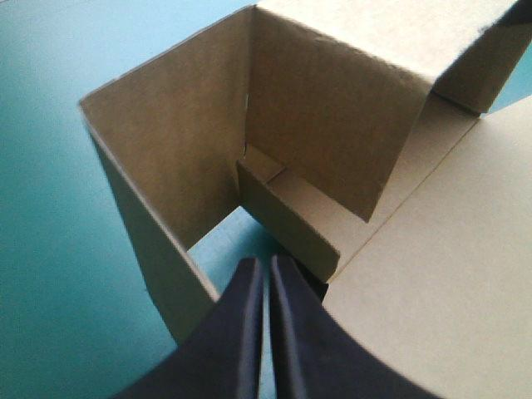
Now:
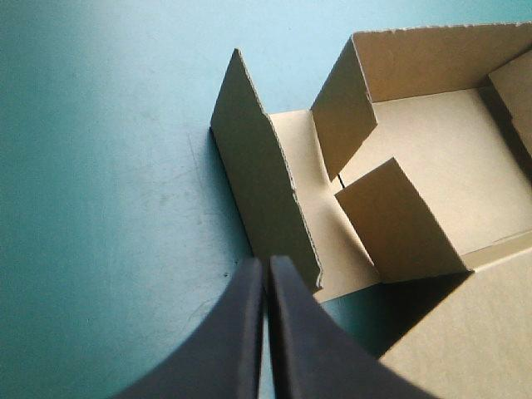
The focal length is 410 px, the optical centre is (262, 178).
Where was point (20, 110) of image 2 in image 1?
out of view
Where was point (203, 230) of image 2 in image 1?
[113, 253]
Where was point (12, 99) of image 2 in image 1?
out of view
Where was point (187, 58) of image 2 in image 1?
[62, 106]
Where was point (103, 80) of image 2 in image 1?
out of view
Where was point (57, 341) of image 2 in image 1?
out of view
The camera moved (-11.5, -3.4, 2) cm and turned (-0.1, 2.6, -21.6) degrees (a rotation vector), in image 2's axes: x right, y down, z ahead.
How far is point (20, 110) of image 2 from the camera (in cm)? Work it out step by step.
Match in image 1: out of view, so can't triangulate
Depth by eye ≈ 34.6 cm
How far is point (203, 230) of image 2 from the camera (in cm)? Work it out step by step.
Match in image 1: (113, 253)
Lens distortion: small
Corrected for the turn = (113, 253) rotated by (0.1, -2.6, 21.6) degrees = (75, 189)
Shift in x = 75 - 203 = -128 px
Pixels from centre = 75 - 262 = -187 px
Depth = (focal length × move right - pixels from centre × move ahead) / shift = (410 × (-11.5) - (-187) × 2) / (-128) = (-4715 - (-374)) / (-128) = -4341 / (-128) = 33.9 cm
